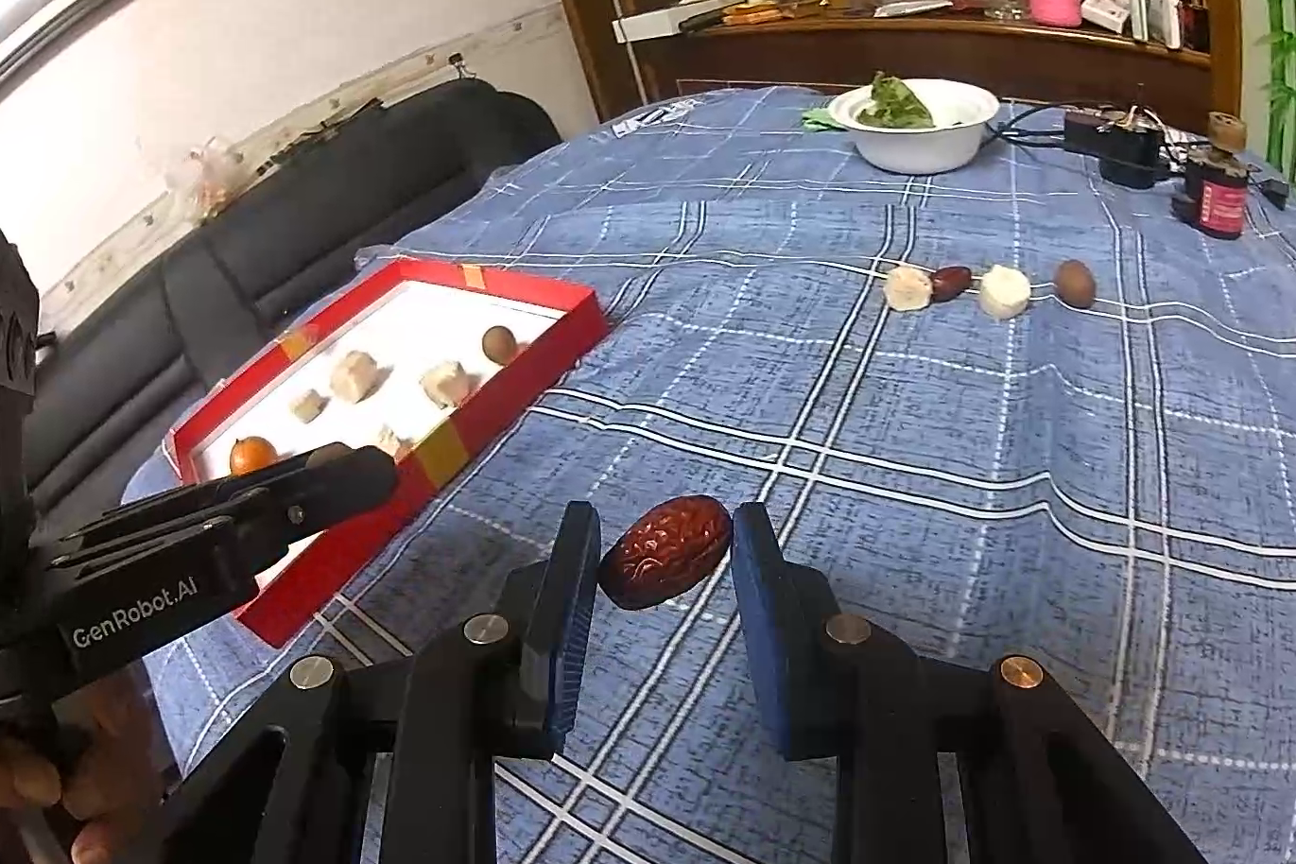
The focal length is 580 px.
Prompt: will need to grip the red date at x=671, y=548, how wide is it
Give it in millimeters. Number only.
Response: 18

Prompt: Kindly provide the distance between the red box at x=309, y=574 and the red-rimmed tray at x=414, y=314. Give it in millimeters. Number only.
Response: 260

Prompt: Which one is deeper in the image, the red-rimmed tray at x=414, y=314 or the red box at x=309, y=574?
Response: red-rimmed tray

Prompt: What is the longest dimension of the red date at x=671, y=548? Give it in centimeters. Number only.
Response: 3.0

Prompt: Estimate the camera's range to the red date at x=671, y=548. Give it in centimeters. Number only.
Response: 11.3

